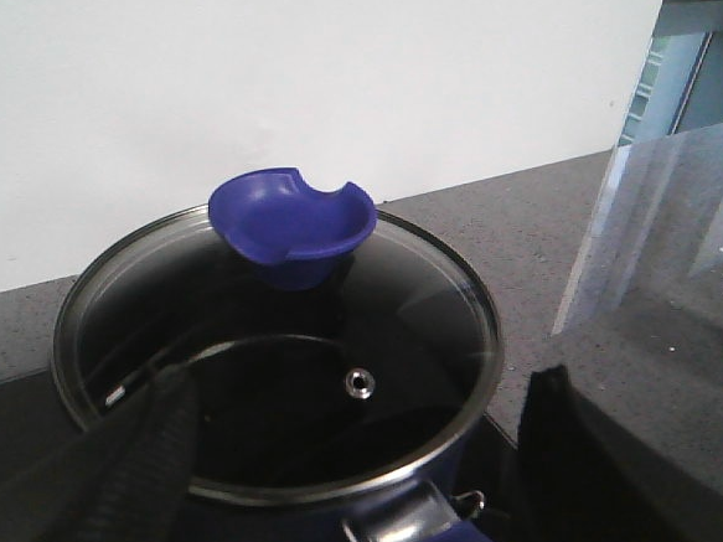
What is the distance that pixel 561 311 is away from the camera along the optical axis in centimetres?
49.5

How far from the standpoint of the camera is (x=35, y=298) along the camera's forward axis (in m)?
0.45

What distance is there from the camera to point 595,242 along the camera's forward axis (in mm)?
585

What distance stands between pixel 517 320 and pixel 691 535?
16.76 inches

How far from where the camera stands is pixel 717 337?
1.586ft

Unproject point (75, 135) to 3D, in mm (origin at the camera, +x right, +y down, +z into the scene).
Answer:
(-194, -92, 414)

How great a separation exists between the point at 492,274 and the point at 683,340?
0.15m

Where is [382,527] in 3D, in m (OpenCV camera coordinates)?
(0.006, 0.078, 0.193)

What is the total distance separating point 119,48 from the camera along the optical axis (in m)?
0.40

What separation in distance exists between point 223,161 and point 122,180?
7.7 centimetres

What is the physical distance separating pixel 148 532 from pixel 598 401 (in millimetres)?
387

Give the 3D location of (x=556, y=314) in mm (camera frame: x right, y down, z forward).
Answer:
(156, 35, 493)

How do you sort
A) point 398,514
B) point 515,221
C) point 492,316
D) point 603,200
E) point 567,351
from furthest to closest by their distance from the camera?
point 603,200 > point 515,221 > point 567,351 > point 492,316 > point 398,514

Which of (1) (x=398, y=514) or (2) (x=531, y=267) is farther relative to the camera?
(2) (x=531, y=267)

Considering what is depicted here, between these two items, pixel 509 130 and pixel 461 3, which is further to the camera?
pixel 509 130

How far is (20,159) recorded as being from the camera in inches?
15.98

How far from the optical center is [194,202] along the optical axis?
48.9 centimetres

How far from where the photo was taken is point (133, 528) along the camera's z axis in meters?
0.08

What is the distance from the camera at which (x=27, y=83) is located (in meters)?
0.38

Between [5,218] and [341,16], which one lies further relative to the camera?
[341,16]

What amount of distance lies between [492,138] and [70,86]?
40.0 centimetres

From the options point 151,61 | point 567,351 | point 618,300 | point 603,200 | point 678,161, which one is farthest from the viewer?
point 678,161

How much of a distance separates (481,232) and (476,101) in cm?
12.9
